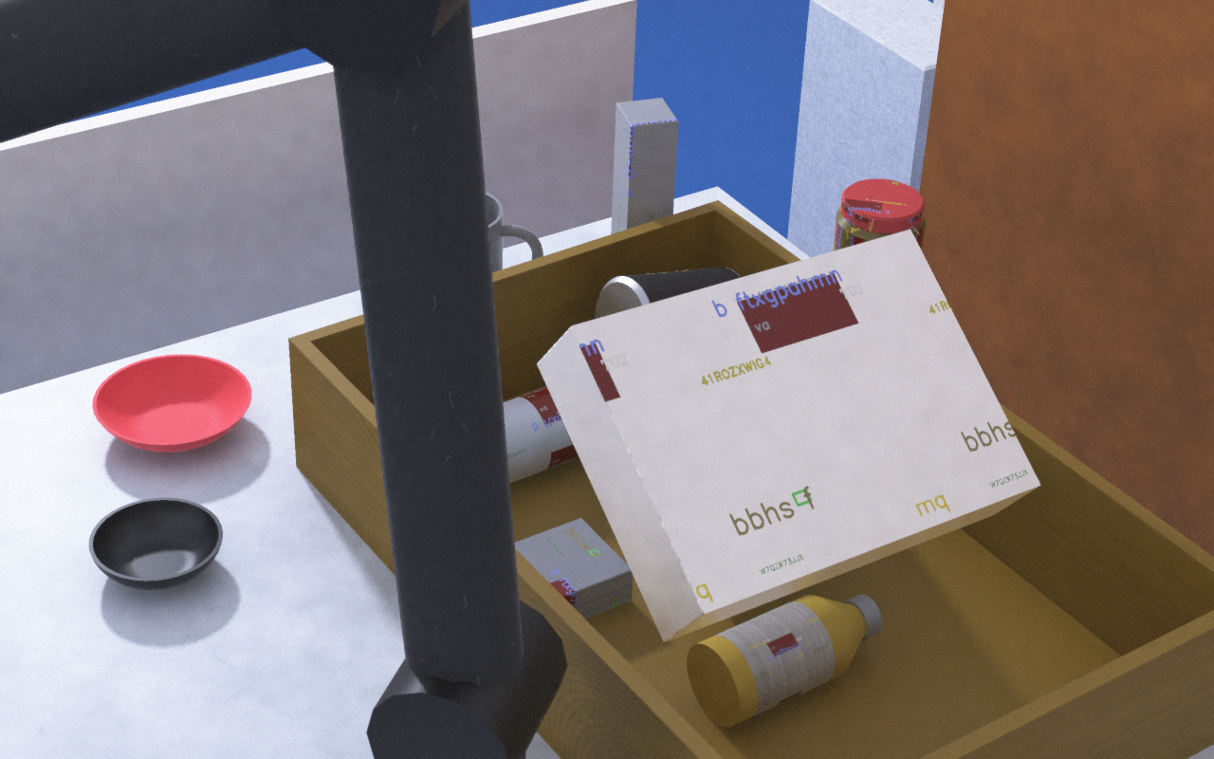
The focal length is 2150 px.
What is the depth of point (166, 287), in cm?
197.8
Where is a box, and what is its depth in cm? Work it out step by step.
Pixel: (579, 566)
Opposite edges: (546, 531), (618, 605)
Span in pixels = √((618 - 546)² + (605 - 531)²) = 103 px
Actual span ≈ 7.7 cm
Depth = focal length × actual span / span in pixels = 2150 × 7.7 / 103 = 160.7 cm
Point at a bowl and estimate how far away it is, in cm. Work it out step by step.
Pixel: (156, 543)
Opposite edges: (90, 552), (222, 535)
Span in pixels = √((222 - 90)² + (552 - 535)²) = 133 px
Actual span ≈ 9.4 cm
Depth = focal length × actual span / span in pixels = 2150 × 9.4 / 133 = 152.0 cm
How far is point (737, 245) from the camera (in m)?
1.766
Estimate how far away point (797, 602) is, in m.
1.463
